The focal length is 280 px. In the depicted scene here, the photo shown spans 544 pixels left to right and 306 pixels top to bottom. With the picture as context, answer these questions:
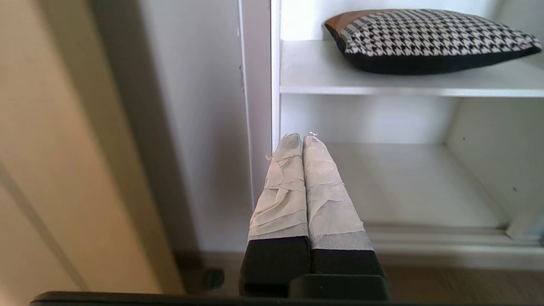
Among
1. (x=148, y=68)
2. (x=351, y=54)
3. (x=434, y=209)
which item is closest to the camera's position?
(x=148, y=68)

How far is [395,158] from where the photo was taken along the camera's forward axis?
116.8cm

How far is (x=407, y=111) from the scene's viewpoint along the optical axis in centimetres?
116.3

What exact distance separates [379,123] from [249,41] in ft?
2.965

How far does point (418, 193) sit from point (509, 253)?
29.4 centimetres

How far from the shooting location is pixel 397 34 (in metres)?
0.635

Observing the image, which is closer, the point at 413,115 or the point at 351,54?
the point at 351,54

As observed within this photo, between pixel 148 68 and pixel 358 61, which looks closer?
pixel 148 68

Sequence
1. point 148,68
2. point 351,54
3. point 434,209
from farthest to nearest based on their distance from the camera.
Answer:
point 434,209
point 351,54
point 148,68

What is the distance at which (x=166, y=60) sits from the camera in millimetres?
467

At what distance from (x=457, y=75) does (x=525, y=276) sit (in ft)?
2.097

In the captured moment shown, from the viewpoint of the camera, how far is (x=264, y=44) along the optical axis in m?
0.452

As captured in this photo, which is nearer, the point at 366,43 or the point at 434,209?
the point at 366,43

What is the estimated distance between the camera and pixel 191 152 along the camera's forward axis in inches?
23.29

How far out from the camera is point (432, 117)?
3.859 feet

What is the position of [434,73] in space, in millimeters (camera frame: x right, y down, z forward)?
(395, -204, 678)

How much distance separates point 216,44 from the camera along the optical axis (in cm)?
45.3

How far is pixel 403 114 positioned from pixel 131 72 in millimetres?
1054

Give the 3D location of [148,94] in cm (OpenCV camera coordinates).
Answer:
(-22.6, -11.3, 50.0)

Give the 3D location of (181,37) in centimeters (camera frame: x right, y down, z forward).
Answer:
(-15.0, -19.3, 44.8)

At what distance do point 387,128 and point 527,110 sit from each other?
47.3 cm

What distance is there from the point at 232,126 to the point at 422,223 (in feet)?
2.326

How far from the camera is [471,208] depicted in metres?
0.933
